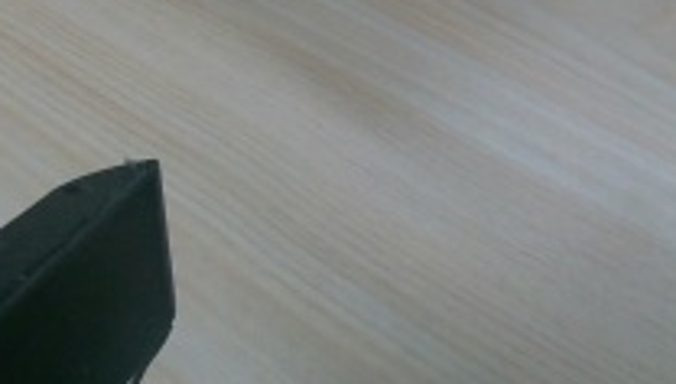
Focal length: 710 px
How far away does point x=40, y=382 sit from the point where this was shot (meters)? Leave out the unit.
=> 0.070
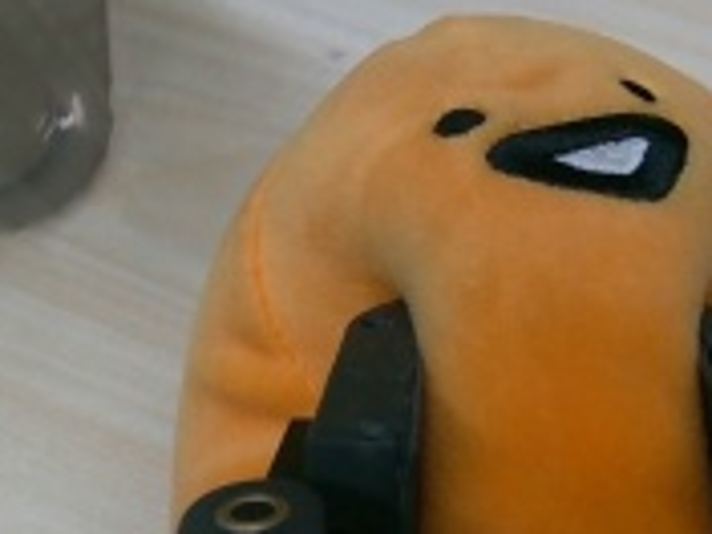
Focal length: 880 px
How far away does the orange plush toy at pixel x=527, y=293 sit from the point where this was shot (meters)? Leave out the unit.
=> 0.090
